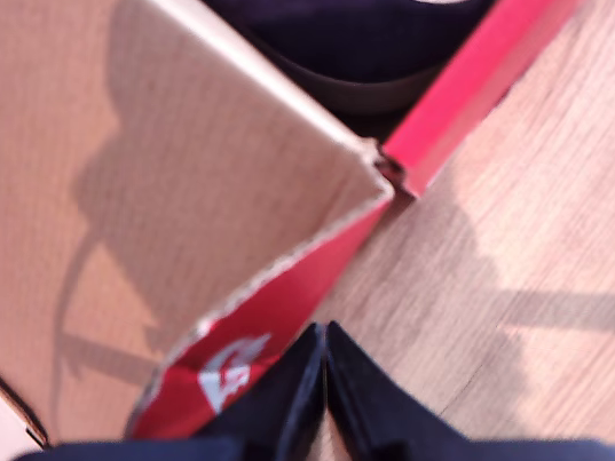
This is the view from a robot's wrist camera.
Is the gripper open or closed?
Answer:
Closed, or nearly so
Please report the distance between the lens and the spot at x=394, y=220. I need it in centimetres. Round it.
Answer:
~19 centimetres
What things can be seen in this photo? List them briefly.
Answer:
Open cardboard box, dark item inside, gripper fingers, wood-grain surface
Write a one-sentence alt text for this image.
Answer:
A robot gripper hovers by the flap of an open red cardboard box on a wood-grain surface, with shadows falling across the scene.
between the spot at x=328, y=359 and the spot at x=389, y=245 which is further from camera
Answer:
the spot at x=389, y=245
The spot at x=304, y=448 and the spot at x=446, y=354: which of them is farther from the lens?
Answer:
the spot at x=446, y=354
